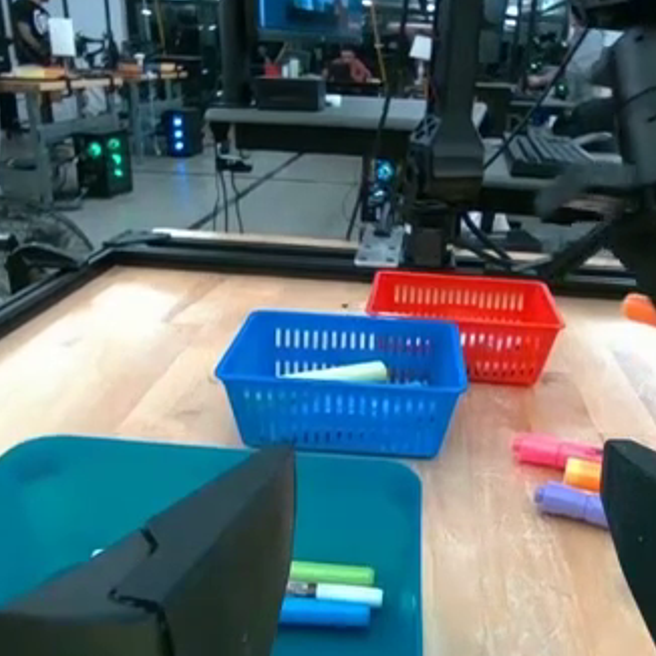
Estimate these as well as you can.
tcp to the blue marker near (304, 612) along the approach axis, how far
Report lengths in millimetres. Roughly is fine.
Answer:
126
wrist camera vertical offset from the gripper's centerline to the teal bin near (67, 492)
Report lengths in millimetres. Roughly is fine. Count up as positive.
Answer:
-110
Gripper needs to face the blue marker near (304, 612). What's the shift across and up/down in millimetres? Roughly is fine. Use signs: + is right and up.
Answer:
(-44, -145)
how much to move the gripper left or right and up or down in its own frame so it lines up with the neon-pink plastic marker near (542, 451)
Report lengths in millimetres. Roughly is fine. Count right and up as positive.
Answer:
(90, -148)
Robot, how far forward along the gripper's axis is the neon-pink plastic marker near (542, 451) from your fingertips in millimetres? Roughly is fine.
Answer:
273
